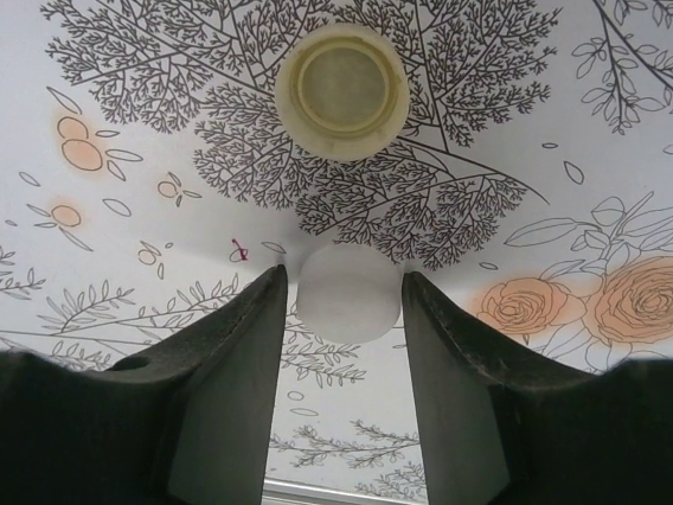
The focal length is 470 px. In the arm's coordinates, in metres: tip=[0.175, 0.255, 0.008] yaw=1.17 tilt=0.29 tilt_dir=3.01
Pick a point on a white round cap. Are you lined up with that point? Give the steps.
White round cap: at (348, 293)
Spot straight below the gripper: (342, 278)
Error right in the picture ≈ 0.003 m
Error up in the picture ≈ 0.004 m
Picture right, in the arm's axes = (cos(yaw), sin(yaw)) = (cos(1.17), sin(1.17)) = (0.390, 0.921)
Picture up, in the arm's axes = (-sin(yaw), cos(yaw)) = (-0.921, 0.390)
Move = error right · picture right + error up · picture up = 0.003 · (0.390, 0.921) + 0.004 · (-0.921, 0.390) = (-0.003, 0.004) m
New position = tip + move = (0.175, 0.255) + (-0.003, 0.004) = (0.172, 0.259) m
Distance to move = √((-0.003)² + 0.004²) = 0.005 m
Lined up (within 0.02 m)? 0.005 < 0.02, so yes
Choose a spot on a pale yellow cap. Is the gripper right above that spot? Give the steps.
Pale yellow cap: at (346, 94)
Spot straight below the gripper: (342, 278)
Error right in the picture ≈ 0.002 m
Error up in the picture ≈ 0.060 m
Picture right, in the arm's axes = (cos(yaw), sin(yaw)) = (cos(1.17), sin(1.17)) = (0.390, 0.921)
Picture up, in the arm's axes = (-sin(yaw), cos(yaw)) = (-0.921, 0.390)
Move = error right · picture right + error up · picture up = 0.002 · (0.390, 0.921) + 0.060 · (-0.921, 0.390) = (-0.054, 0.025) m
New position = tip + move = (0.175, 0.255) + (-0.054, 0.025) = (0.121, 0.280) m
Distance to move = √((-0.054)² + 0.025²) = 0.060 m
Lined up (within 0.02 m)? 0.060 ≥ 0.02, so no
